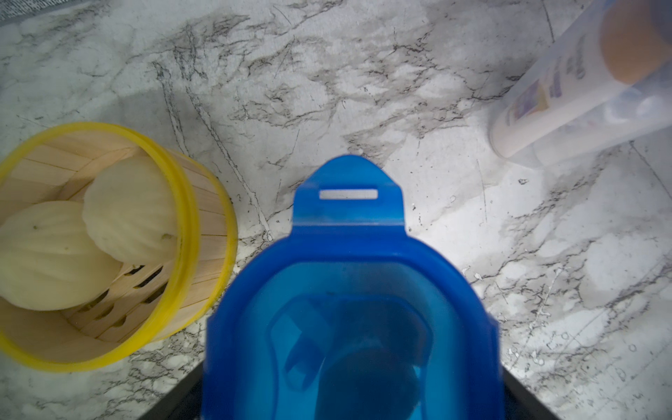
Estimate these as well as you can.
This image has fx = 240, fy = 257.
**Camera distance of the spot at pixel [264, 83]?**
About 22.3 centimetres from the camera.

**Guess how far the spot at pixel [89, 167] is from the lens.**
About 19.2 centimetres from the camera.

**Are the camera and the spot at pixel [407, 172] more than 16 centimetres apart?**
yes

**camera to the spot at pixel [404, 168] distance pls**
The camera is 21.0 centimetres from the spot at pixel [404, 168].

